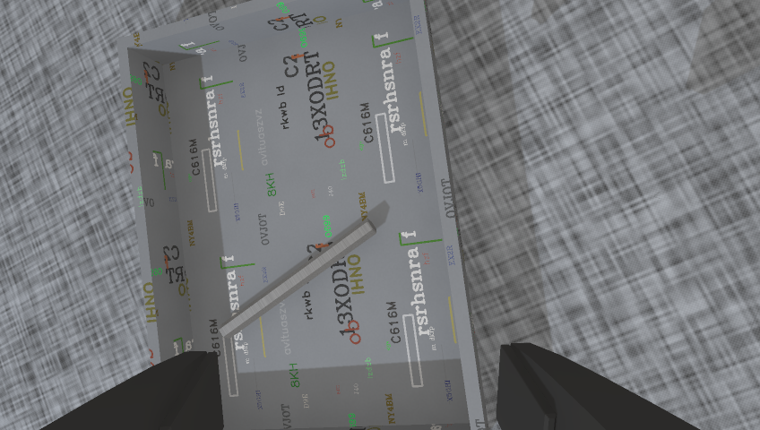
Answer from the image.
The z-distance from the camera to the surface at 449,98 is 15.6 cm.
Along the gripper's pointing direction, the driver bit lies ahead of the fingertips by 7.1 cm.
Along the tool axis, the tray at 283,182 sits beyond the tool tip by 8.7 cm.
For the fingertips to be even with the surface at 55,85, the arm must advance 13.3 cm.
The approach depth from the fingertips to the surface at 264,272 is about 8.1 cm.
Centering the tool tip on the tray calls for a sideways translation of 3.0 cm to the left.
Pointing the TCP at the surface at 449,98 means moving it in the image up.
